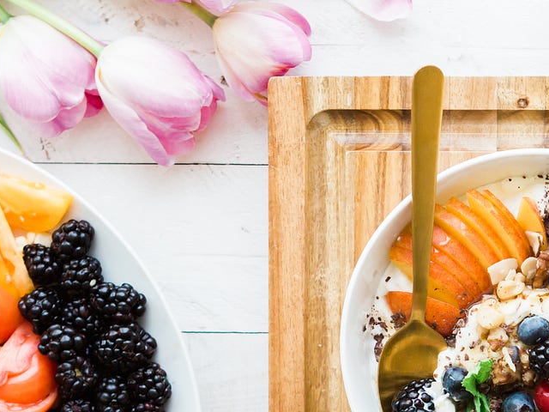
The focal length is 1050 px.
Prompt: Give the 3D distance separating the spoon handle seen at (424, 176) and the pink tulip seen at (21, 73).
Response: Approx. 18.6 cm

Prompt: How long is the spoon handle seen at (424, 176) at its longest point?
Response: Approx. 8.8 cm

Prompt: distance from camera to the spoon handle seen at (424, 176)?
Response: Approx. 37.1 cm

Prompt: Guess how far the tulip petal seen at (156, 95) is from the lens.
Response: Approx. 43.3 cm

